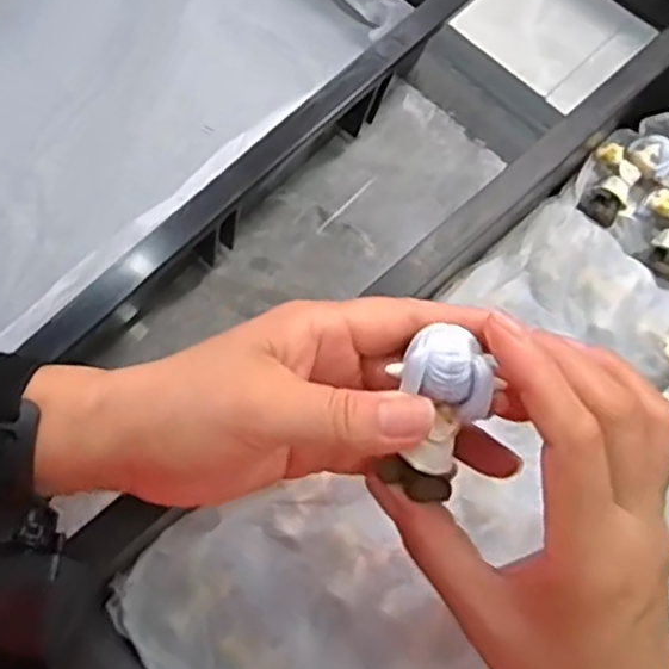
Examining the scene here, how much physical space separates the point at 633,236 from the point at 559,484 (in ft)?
0.832

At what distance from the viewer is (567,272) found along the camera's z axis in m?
0.449

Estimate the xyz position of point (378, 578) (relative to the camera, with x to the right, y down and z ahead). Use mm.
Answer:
(17, 107, 392)

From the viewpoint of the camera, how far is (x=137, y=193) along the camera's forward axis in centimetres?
43.8

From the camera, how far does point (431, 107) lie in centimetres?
50.1

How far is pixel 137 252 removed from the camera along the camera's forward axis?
0.343 meters

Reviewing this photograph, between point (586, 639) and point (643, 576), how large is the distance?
0.026 m

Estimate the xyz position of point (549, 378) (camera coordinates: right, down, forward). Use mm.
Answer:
(64, 10, 254)

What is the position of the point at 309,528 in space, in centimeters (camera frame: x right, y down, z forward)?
(-1.5, 8.7, 39.2)

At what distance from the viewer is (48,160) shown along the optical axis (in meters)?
0.440

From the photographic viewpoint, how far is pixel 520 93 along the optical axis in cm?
51.7

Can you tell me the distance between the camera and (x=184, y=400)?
0.258 meters

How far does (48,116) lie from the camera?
448 millimetres

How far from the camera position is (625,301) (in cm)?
45.1

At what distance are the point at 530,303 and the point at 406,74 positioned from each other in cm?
17.5
